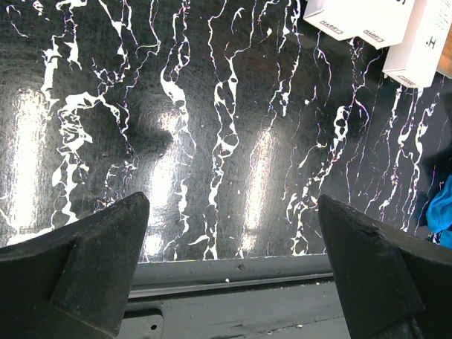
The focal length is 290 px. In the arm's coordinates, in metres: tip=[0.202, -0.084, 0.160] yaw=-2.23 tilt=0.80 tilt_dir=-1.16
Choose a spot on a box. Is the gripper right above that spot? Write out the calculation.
Box: pixel (337, 8)
Where the gripper would land: (168, 156)
Gap right in the image ≈ 0.157 m
Gap up in the image ≈ 0.145 m
Image right, in the arm's axes = (cos(yaw), sin(yaw)) = (cos(-2.23), sin(-2.23)) = (-0.612, -0.790)
Image up, in the arm's axes = (-sin(yaw), cos(yaw)) = (0.790, -0.612)
Move = gap right × image right + gap up × image up = 0.157 × (-0.612, -0.790) + 0.145 × (0.790, -0.612) = (0.018, -0.213) m
New position = tip + move = (0.202, -0.084) + (0.018, -0.213) = (0.220, -0.297) m
Length of the move = √(0.018² + (-0.213)²) = 0.214 m
Lined up (within 0.02 m)? 0.214 ≥ 0.02, so no
